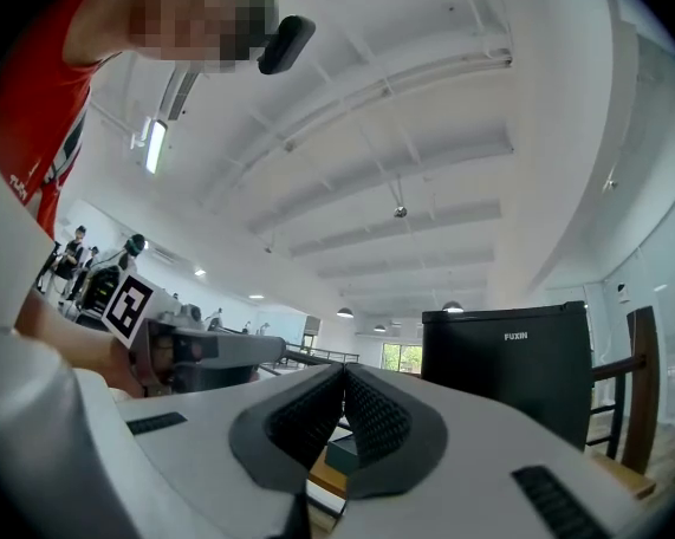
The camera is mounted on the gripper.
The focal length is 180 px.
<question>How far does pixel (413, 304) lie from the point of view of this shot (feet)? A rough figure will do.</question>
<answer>approx. 21 ft</answer>
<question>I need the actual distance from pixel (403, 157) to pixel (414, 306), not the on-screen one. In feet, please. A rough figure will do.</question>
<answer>approx. 18 ft</answer>
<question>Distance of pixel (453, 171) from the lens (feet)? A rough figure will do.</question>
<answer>approx. 8 ft</answer>
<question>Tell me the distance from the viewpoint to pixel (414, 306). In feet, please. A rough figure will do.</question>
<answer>approx. 21 ft</answer>
